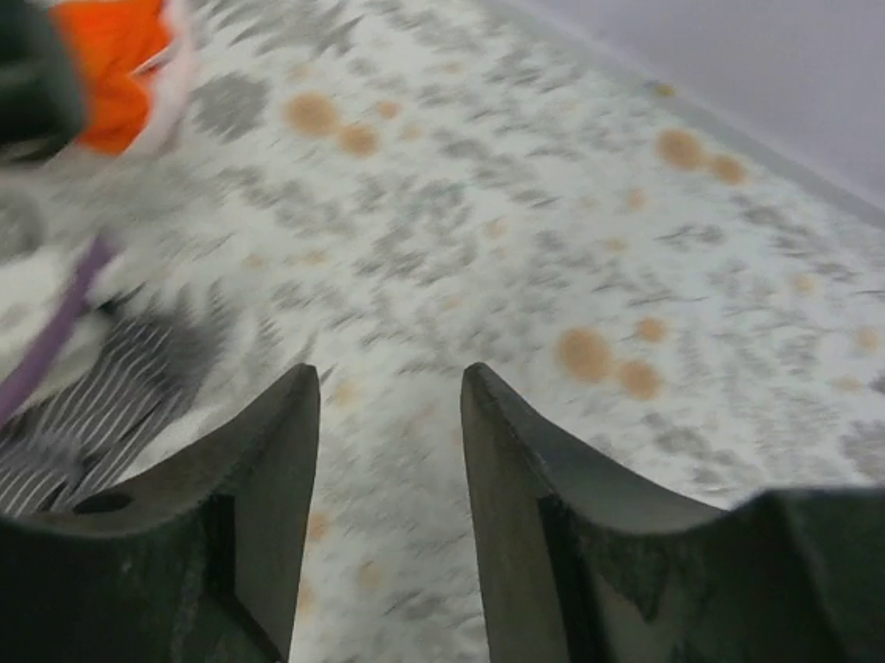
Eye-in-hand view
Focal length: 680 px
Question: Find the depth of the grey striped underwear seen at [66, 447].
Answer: approximately 391 millimeters

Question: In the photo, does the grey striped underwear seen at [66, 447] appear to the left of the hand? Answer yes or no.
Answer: yes

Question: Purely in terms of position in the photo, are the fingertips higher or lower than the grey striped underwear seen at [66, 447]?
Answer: higher

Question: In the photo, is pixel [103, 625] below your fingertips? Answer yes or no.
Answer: yes

